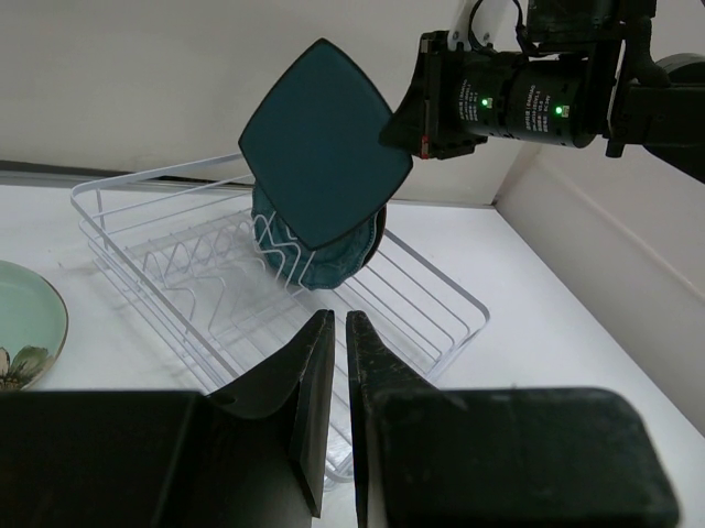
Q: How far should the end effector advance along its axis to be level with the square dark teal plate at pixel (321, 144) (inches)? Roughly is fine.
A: 12
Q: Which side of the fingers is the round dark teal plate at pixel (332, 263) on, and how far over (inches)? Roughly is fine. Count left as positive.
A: 1
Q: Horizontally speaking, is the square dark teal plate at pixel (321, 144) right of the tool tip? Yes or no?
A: No.
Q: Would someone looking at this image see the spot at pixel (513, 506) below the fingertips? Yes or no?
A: Yes.
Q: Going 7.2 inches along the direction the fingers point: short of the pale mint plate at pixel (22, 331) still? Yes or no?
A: No.
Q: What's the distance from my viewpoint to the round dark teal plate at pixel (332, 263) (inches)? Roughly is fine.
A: 21
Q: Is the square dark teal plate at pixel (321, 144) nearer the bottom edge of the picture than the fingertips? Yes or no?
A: No.
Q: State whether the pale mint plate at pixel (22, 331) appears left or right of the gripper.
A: left
